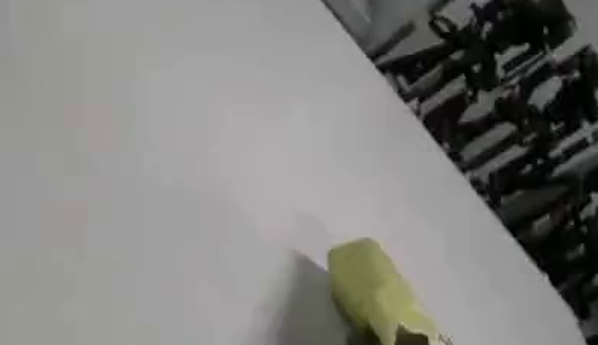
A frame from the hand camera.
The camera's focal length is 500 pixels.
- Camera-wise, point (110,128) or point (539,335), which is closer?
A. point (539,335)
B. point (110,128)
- B
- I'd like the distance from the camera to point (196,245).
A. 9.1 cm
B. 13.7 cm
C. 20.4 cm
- C
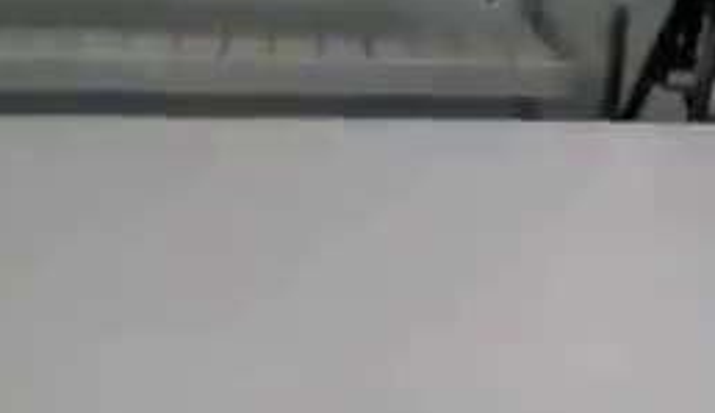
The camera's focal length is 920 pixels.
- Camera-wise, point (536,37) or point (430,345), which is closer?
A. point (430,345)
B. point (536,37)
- A
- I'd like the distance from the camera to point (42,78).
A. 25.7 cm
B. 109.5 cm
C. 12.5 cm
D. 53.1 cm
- B
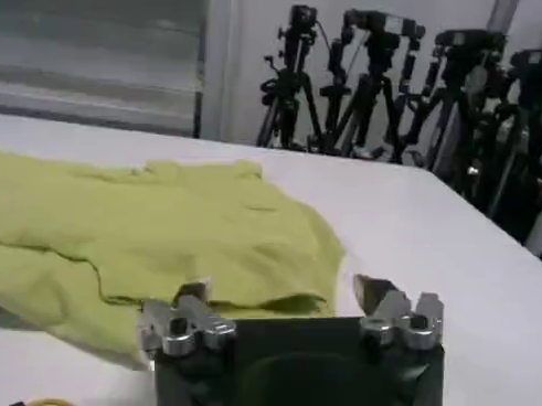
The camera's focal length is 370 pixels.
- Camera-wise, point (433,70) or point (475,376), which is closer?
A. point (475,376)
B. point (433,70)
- A
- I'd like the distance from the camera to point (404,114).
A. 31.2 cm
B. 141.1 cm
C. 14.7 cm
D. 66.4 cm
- B
